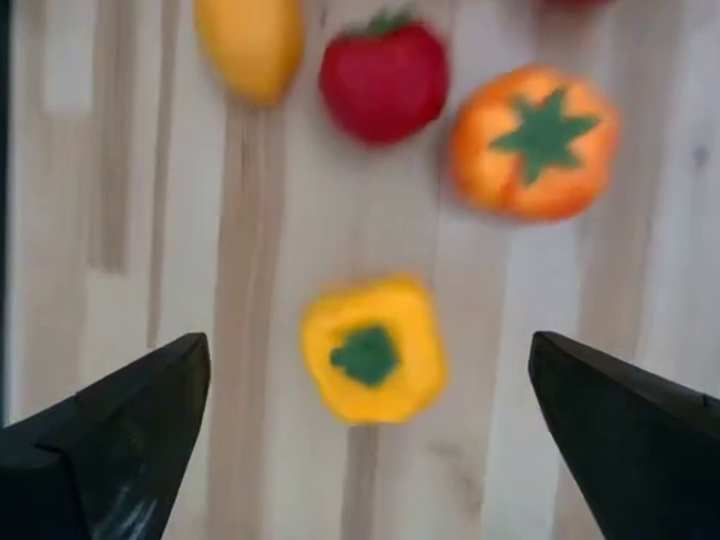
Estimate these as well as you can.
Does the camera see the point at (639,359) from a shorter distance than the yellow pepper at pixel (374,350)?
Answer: no
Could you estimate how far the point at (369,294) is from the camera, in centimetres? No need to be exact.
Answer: 23 centimetres
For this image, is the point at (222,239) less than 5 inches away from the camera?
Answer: no
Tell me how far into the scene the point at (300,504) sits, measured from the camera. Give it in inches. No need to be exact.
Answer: 12 inches
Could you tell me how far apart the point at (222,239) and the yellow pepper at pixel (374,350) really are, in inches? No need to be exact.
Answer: 5 inches
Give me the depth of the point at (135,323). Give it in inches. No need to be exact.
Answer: 12 inches
